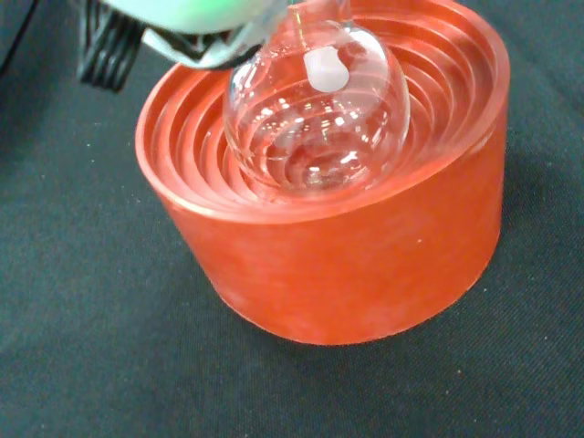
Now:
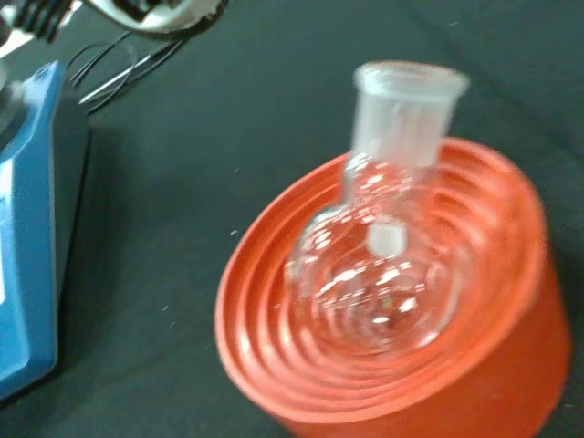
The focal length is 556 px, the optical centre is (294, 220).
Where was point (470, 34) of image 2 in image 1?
out of view
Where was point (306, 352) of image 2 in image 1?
[233, 181]
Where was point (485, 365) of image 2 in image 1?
[418, 195]
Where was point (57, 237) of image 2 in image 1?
out of view
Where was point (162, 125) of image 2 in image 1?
out of view
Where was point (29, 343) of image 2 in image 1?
out of view
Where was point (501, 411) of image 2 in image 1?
[419, 261]
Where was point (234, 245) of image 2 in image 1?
hidden
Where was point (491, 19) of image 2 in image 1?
out of view
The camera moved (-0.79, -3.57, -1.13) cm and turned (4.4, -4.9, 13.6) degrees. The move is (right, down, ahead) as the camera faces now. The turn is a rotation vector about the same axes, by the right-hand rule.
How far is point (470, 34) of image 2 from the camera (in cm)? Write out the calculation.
Same point in image 1: out of view, so can't triangulate
Depth by eye ≈ 29.7 cm
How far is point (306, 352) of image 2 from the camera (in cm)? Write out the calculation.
Same point in image 1: (233, 181)
Lens distortion: small
Corrected for the turn = (233, 181) rotated by (-4.4, 4.9, -13.6) degrees = (278, 233)
Parallax in y = 233 − 352 = -119 px
Pixels from centre = 233 − 220 = 13 px
Depth = (focal length × move down − pixels from centre × move ahead) ÷ parallax = (556 × (-3.57) − 13 × (-1.13)) ÷ (-119) = (-1984.92 − (-14.69)) ÷ (-119) = -1970.23 ÷ (-119) = 16.6 cm
